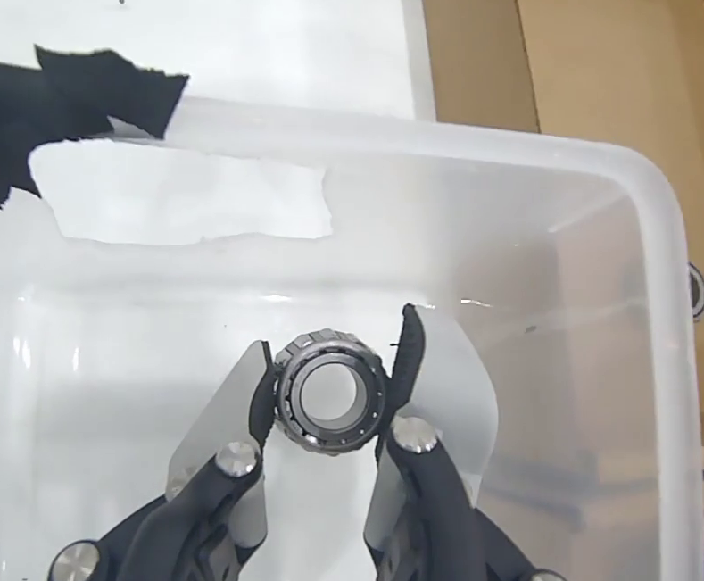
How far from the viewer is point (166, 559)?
0.061 meters

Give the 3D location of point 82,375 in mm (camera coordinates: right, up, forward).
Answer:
(-103, -32, 152)

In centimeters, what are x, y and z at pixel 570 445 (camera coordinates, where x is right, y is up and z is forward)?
(6.2, -4.4, 12.1)

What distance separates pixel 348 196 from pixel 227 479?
0.073 metres

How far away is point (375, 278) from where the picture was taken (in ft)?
0.599

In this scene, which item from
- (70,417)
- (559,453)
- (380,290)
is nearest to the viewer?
(559,453)

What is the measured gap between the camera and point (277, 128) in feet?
0.295

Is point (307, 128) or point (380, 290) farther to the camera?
point (380, 290)

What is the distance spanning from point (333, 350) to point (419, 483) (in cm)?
5.1

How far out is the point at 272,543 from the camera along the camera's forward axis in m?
0.156

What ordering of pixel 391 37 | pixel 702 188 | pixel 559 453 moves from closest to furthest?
1. pixel 559 453
2. pixel 391 37
3. pixel 702 188

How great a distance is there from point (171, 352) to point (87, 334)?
0.106 feet

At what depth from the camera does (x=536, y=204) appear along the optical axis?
12.2 centimetres

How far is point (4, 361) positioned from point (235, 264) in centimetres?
9.4

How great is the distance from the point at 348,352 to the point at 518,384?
0.207 feet

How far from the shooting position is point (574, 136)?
9.18 inches

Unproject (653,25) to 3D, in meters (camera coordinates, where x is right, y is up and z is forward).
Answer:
(0.176, 0.155, 0.269)

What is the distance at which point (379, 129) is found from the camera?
9.5 cm

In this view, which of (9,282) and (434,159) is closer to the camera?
(434,159)

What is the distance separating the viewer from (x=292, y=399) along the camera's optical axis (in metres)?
0.118

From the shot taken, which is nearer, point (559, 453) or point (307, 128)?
point (307, 128)

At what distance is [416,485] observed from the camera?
0.079 m
